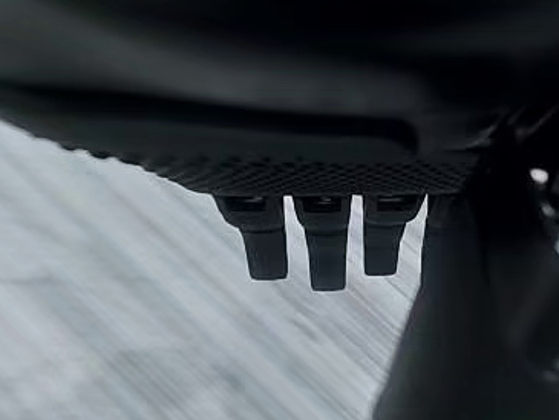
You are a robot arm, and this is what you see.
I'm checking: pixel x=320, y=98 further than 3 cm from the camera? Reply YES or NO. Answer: YES
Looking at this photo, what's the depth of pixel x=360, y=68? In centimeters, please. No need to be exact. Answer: 6 cm
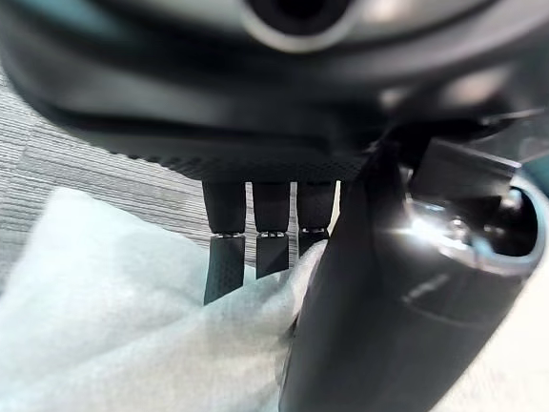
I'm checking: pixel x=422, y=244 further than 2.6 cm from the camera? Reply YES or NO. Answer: YES
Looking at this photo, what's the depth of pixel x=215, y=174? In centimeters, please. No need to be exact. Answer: 10 cm
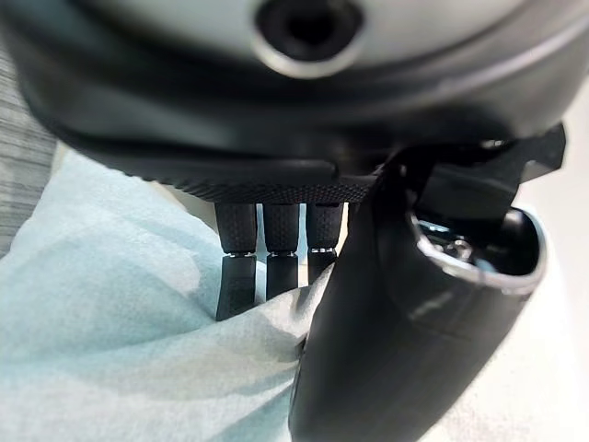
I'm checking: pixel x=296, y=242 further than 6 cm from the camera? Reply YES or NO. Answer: YES
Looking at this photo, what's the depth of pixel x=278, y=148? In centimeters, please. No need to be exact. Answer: 6 cm
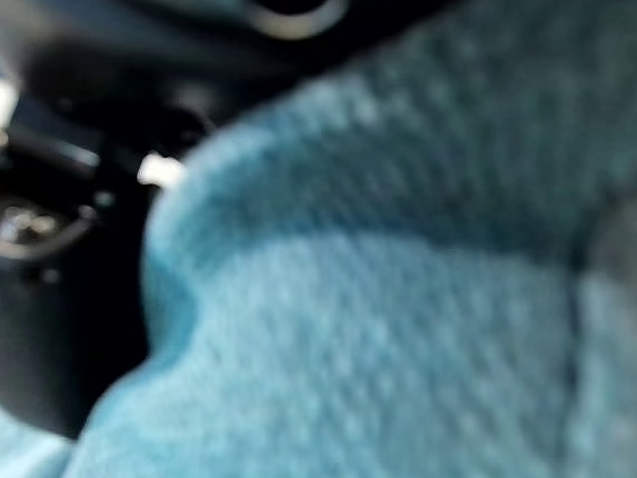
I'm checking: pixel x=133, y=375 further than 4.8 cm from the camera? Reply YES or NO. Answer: YES
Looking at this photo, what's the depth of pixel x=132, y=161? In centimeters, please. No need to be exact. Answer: 7 cm
